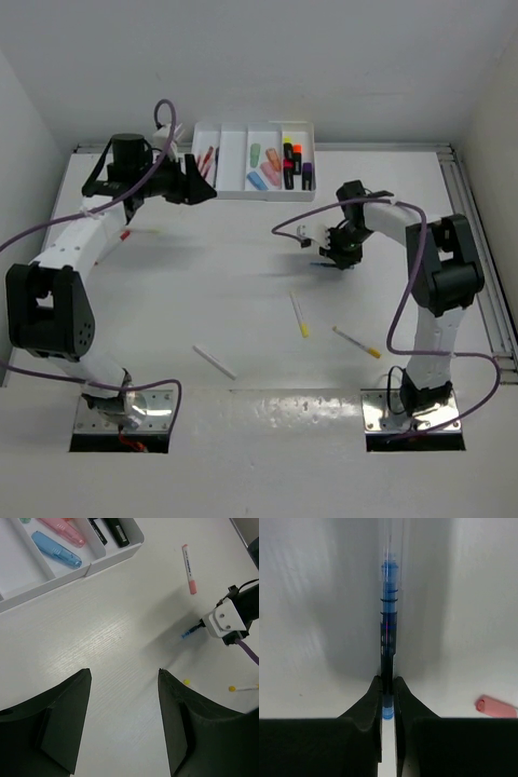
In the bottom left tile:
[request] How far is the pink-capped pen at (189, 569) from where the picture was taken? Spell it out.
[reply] four hundred ninety-eight millimetres
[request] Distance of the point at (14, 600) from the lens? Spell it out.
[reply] three hundred two millimetres
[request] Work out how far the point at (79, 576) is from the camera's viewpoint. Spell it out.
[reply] three hundred sixty-eight millimetres
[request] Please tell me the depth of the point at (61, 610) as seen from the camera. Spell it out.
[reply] three hundred fifty-two millimetres
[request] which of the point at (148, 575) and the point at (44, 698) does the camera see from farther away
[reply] the point at (148, 575)
